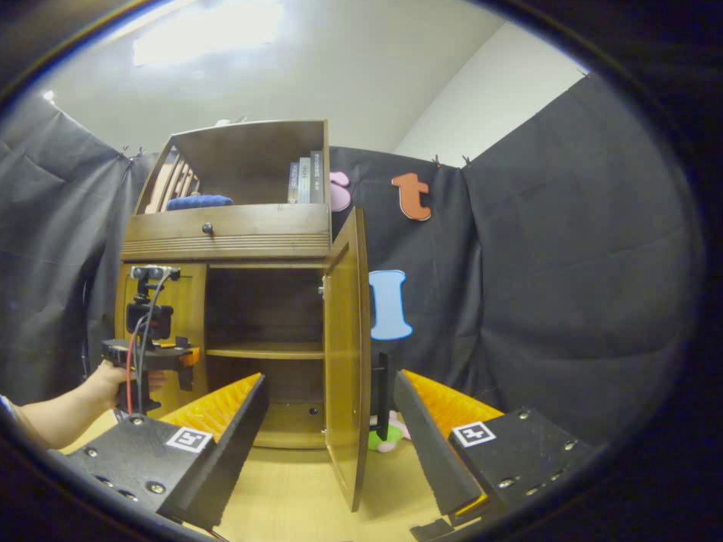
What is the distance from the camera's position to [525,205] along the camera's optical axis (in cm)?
87.2

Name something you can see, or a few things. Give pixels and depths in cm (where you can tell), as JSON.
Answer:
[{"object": "pale wooden table", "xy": [296, 498]}, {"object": "blue folded cloth", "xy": [200, 201], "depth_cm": 52.8}]

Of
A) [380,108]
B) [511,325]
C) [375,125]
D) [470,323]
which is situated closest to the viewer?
[511,325]

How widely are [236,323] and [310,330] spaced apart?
0.280m

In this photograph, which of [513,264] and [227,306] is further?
[513,264]

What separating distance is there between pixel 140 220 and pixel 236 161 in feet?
1.781

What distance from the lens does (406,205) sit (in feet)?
3.688

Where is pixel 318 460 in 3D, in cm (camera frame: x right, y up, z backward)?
(-8.8, -56.3, -45.3)

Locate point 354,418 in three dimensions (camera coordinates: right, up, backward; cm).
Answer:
(-0.2, -20.0, -24.6)

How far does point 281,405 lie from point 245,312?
0.423 metres

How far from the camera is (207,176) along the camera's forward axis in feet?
2.901

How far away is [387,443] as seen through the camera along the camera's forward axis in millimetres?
506

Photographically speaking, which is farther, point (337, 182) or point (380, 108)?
point (380, 108)

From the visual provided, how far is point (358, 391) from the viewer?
0.769 ft

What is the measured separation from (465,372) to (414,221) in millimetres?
842

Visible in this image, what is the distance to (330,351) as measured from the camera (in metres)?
0.427

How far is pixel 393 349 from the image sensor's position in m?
0.940

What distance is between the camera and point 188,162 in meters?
0.762
